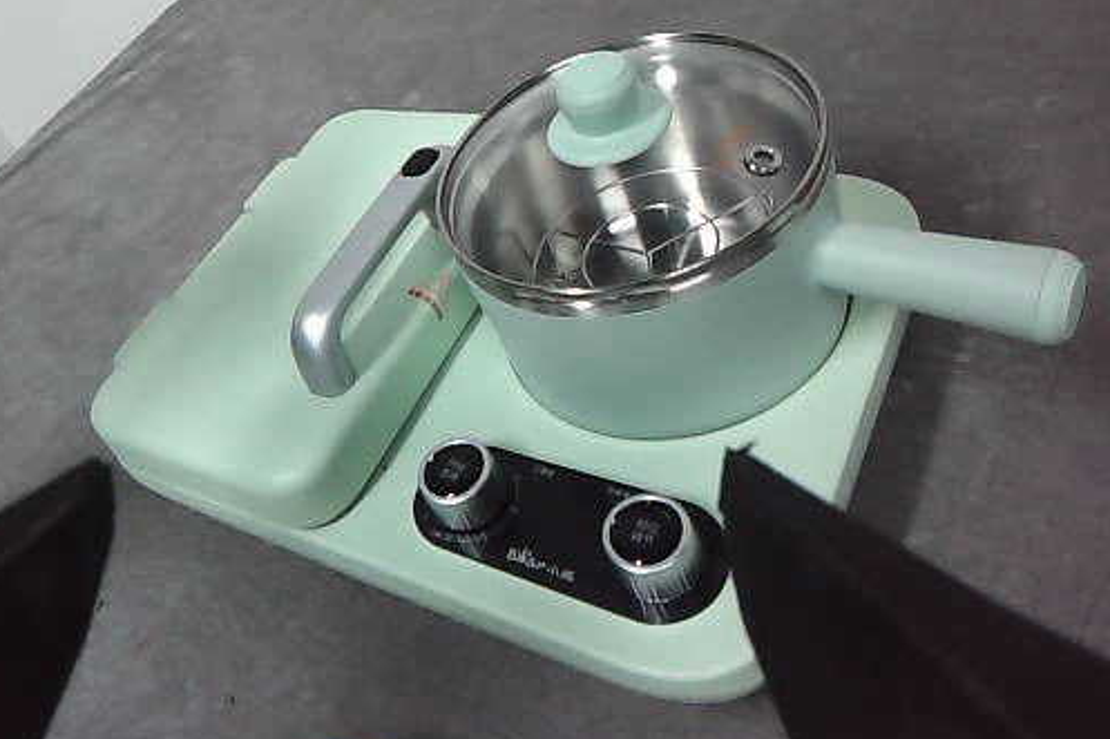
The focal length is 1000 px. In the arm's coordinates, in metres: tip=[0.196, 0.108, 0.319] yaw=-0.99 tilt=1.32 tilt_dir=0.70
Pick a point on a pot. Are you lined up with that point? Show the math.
Pot: pixel (657, 255)
Where the gripper would land if lowered vertically: below the picture
Gap right in the picture ≈ 0.029 m
Gap up in the picture ≈ 0.233 m
Picture right, in the arm's axes = (cos(yaw), sin(yaw)) = (cos(-0.99), sin(-0.99)) = (0.549, -0.836)
Picture up, in the arm's axes = (-sin(yaw), cos(yaw)) = (0.836, 0.549)
Move = gap right × picture right + gap up × picture up = 0.029 × (0.549, -0.836) + 0.233 × (0.836, 0.549) = (0.211, 0.104) m
Goal = tip + move = (0.196, 0.108) + (0.211, 0.104) = (0.407, 0.212) m
Length of the move = √(0.211² + 0.104²) = 0.235 m
Lined up (within 0.02 m)? 0.235 ≥ 0.02, so no
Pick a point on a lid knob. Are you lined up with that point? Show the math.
Lid knob: pixel (613, 117)
Where the gripper would land if lowered vertically: below the picture
Gap right in the picture ≈ 0.030 m
Gap up in the picture ≈ 0.253 m
Picture right, in the arm's axes = (cos(yaw), sin(yaw)) = (cos(-0.99), sin(-0.99)) = (0.549, -0.836)
Picture up, in the arm's axes = (-sin(yaw), cos(yaw)) = (0.836, 0.549)
Move = gap right × picture right + gap up × picture up = 0.030 × (0.549, -0.836) + 0.253 × (0.836, 0.549) = (0.228, 0.114) m
Goal = tip + move = (0.196, 0.108) + (0.228, 0.114) = (0.424, 0.222) m
Length of the move = √(0.228² + 0.114²) = 0.255 m
Lined up (within 0.02 m)? 0.255 ≥ 0.02, so no
